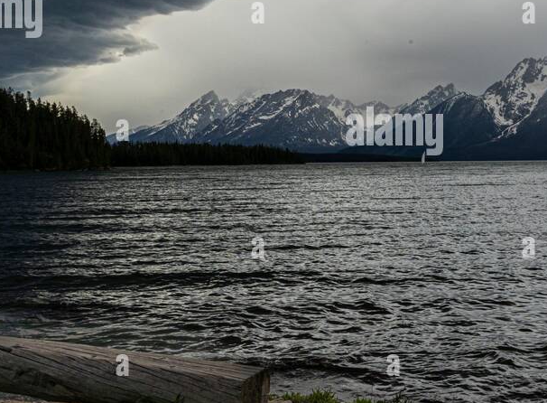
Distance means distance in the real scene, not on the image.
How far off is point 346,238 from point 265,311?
25.0 m

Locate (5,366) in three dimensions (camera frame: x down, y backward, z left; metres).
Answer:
(2.96, -11.98, 4.68)

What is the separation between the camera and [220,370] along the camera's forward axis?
33.5ft

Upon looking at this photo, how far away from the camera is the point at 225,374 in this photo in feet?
33.1

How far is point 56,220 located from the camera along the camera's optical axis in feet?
230

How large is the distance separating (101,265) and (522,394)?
97.8 feet

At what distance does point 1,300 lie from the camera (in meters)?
29.9

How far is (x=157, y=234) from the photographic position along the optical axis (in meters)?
54.6

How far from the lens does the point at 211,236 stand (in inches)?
2069

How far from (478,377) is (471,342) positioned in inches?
129

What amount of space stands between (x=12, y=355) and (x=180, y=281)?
67.3 ft

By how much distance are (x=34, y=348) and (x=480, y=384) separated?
10435 mm

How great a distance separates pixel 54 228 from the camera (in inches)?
2438

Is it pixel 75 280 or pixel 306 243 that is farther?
pixel 306 243

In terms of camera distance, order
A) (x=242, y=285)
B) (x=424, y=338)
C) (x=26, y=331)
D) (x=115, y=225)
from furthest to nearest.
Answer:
(x=115, y=225) > (x=242, y=285) > (x=26, y=331) > (x=424, y=338)

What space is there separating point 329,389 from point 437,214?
2209 inches

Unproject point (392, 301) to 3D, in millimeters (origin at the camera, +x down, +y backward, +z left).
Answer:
(4416, -25411, -5285)

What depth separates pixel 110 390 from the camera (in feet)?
35.6

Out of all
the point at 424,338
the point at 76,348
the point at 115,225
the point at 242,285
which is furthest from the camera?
the point at 115,225

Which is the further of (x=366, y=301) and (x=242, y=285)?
(x=242, y=285)

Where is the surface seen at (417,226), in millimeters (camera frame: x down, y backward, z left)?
(2532, -56434, -14338)

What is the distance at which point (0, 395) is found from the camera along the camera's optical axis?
1658 centimetres
